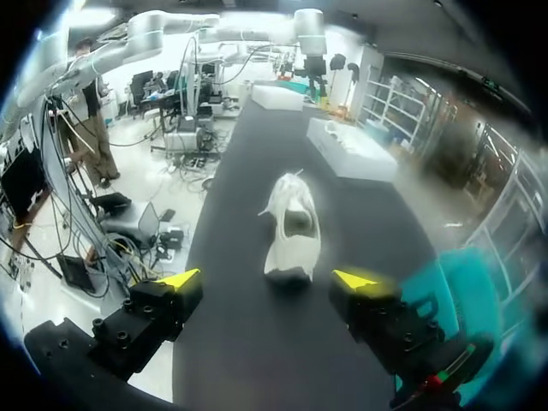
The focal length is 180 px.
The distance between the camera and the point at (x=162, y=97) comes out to 153.2 cm.
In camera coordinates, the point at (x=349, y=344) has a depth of 22.5 cm.
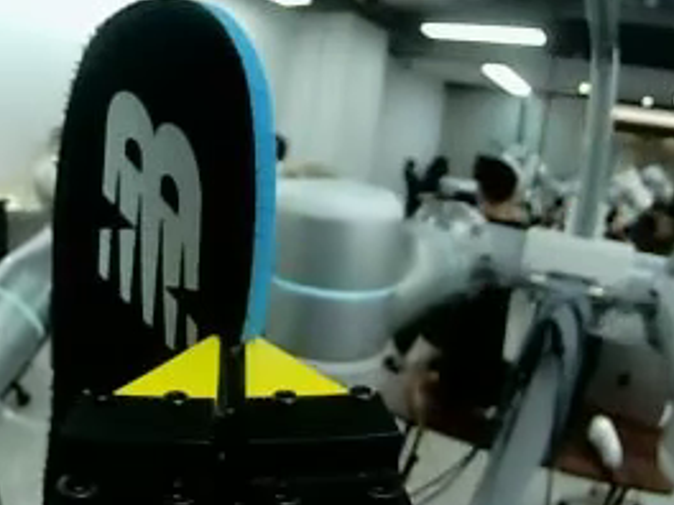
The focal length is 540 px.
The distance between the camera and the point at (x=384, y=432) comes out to 9.2 cm.
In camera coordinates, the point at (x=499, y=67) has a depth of 618.2 cm.
